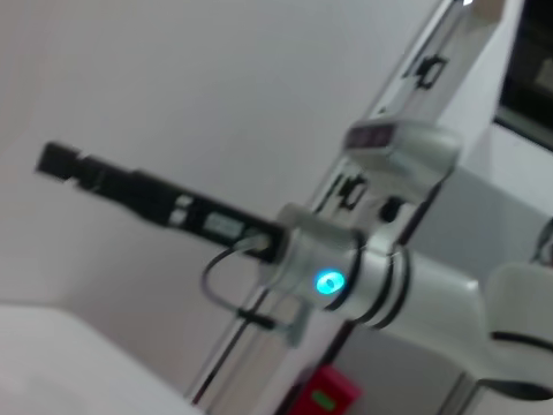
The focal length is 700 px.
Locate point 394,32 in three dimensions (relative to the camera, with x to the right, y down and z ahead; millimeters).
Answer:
(205, -304, 1224)

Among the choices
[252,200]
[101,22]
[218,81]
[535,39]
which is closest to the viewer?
[101,22]

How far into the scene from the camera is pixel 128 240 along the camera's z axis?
31.96 inches

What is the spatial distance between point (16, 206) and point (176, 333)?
1.892 ft

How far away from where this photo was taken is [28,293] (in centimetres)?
69.5

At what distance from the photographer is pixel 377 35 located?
1.151 metres

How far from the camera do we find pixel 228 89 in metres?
0.813

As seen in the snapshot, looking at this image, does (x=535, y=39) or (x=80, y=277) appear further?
(x=535, y=39)

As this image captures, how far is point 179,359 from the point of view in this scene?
1.215m

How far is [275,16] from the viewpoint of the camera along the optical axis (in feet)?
2.670

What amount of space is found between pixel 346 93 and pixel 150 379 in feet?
2.080

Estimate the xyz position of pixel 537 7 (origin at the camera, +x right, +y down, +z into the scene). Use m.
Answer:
(1.374, -1.059, 3.766)

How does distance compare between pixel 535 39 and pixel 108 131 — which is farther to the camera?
pixel 535 39

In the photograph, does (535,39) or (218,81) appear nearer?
(218,81)

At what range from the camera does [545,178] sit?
9.593ft

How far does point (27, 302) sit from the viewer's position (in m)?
0.700

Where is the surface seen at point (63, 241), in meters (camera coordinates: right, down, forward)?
(-0.212, 0.034, 0.697)

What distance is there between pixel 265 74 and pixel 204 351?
609 mm

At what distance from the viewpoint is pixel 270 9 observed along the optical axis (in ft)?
2.606

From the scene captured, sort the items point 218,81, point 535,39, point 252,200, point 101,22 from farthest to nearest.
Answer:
point 535,39
point 252,200
point 218,81
point 101,22

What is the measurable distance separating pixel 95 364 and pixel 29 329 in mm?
70

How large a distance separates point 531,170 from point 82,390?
2639mm

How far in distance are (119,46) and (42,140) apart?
0.104 meters
